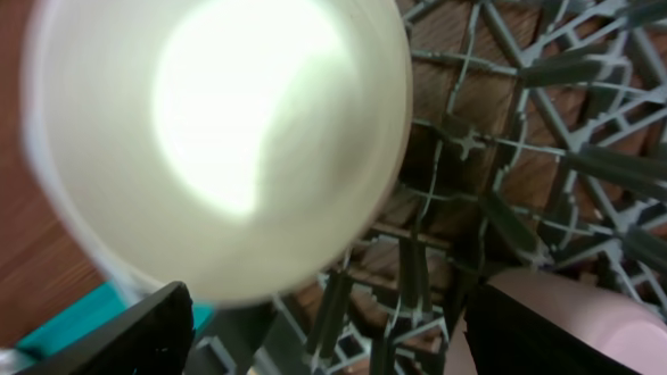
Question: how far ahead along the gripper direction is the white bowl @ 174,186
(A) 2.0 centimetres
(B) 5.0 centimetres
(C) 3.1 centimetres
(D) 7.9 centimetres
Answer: B

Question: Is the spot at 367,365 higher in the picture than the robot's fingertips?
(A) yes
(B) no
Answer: B

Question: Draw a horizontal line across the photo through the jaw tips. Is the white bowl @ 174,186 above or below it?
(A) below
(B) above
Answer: B

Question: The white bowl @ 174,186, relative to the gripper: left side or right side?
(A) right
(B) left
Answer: B

